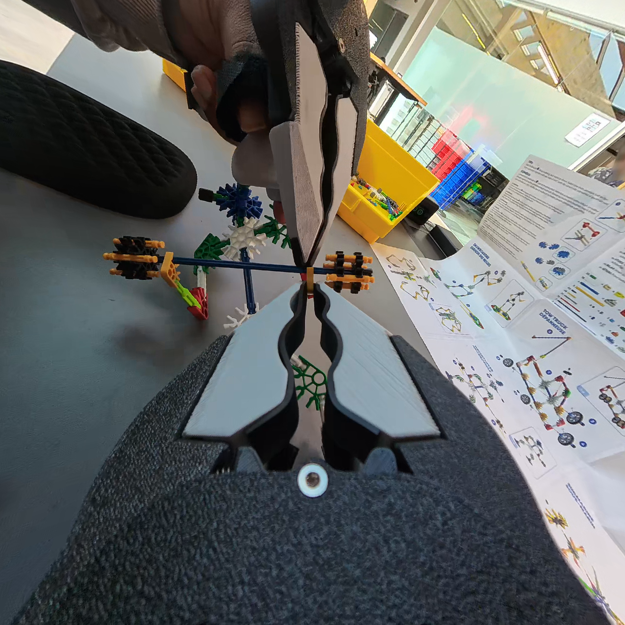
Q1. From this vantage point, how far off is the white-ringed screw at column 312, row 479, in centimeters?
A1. ~5.2 centimeters

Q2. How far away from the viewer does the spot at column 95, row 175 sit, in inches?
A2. ~7.8 inches

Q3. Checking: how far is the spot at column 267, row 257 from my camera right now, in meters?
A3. ~0.276 meters

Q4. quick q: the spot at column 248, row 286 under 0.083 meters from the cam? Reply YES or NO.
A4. NO

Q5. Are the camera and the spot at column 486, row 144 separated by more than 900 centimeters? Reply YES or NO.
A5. NO

